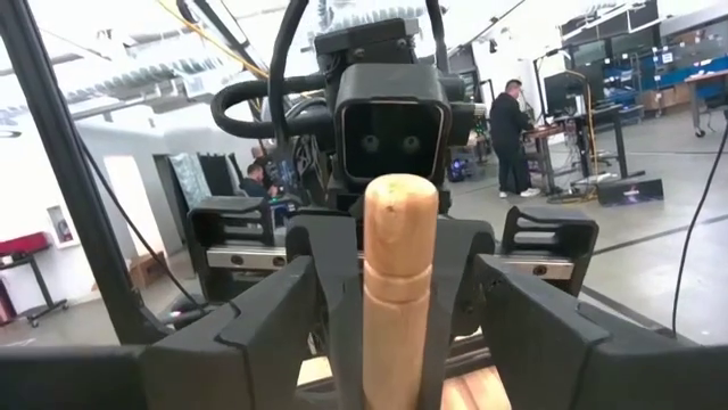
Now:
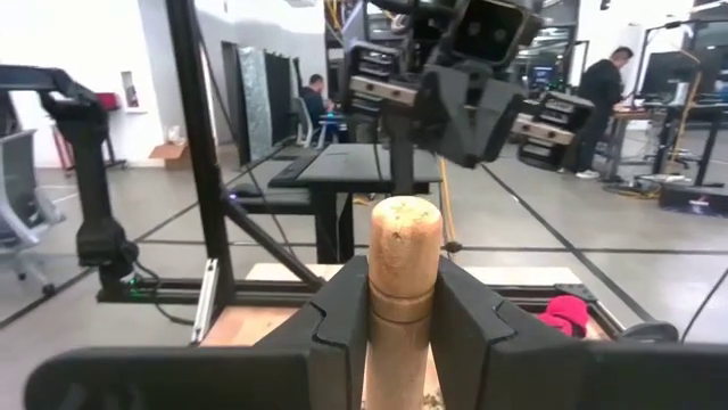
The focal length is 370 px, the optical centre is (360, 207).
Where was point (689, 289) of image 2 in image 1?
[658, 274]
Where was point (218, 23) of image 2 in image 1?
[147, 138]
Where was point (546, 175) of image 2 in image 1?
[494, 203]
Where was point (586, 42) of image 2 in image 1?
[489, 81]
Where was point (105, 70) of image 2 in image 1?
[23, 213]
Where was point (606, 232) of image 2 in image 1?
hidden
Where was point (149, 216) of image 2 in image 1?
hidden
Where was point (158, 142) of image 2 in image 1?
hidden
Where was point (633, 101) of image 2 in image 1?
[545, 120]
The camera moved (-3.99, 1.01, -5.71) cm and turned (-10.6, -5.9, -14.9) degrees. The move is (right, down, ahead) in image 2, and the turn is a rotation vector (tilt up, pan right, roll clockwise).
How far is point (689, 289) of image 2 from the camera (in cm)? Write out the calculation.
Same point in image 1: (658, 274)
Lens distortion: small
Without the rotation = (658, 274) rotated by (10.6, 5.9, 14.9) degrees = (693, 291)
Parallax in x = 693 - 689 = 4 px, too small to triangulate
Depth by eye: about 234.4 cm
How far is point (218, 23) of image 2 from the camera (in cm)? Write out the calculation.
Same point in image 1: (147, 138)
Lens distortion: small
Without the rotation = (147, 138) rotated by (10.6, 5.9, 14.9) degrees = (216, 20)
Parallax in y = 20 - 23 = -3 px, too small to triangulate
Depth by eye: about 536.1 cm
